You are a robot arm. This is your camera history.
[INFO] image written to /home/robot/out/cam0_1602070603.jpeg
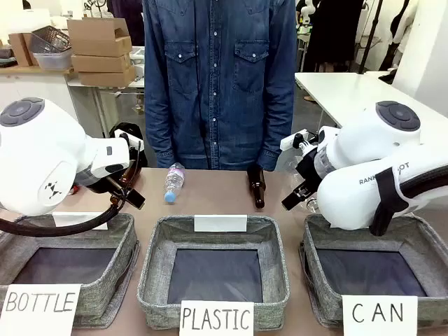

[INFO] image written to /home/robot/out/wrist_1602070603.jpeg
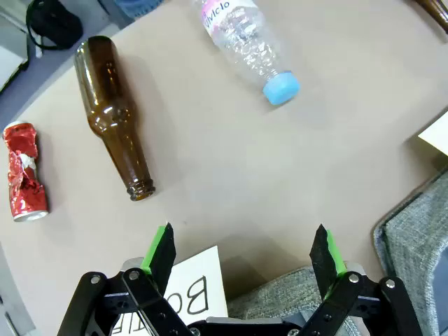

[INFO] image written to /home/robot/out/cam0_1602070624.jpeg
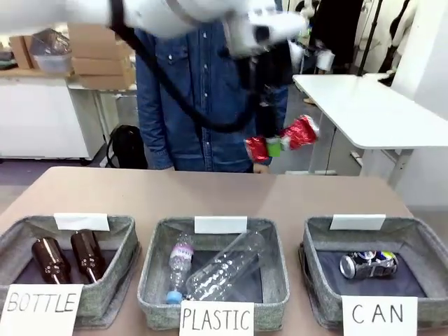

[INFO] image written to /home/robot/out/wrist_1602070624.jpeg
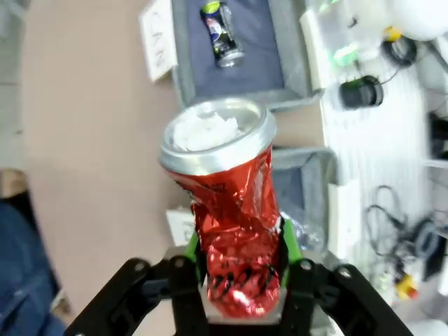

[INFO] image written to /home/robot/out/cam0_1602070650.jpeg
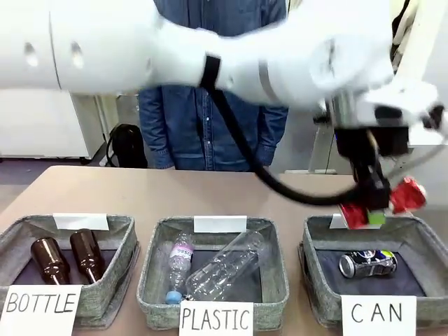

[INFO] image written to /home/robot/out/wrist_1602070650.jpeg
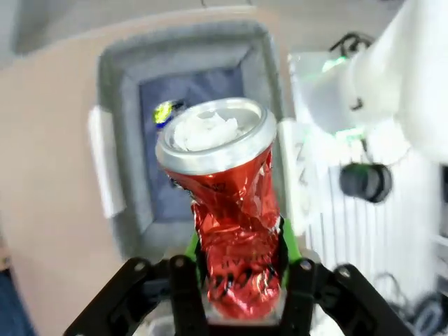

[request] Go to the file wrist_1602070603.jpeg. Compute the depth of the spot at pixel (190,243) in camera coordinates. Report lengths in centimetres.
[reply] 24.5 centimetres
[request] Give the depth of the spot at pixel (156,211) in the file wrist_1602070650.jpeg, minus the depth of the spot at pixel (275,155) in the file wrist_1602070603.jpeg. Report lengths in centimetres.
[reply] 11.8 centimetres
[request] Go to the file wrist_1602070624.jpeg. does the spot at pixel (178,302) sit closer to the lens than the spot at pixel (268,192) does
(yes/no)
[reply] Yes
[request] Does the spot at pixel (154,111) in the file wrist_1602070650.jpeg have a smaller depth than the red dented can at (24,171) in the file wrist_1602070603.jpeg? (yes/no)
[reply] No
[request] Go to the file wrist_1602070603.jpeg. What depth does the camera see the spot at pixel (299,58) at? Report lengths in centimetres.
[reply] 25.1 centimetres
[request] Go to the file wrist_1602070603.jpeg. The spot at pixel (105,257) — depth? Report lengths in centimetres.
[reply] 25.5 centimetres
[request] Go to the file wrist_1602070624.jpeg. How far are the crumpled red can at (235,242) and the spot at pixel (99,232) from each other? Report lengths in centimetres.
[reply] 39.7 centimetres
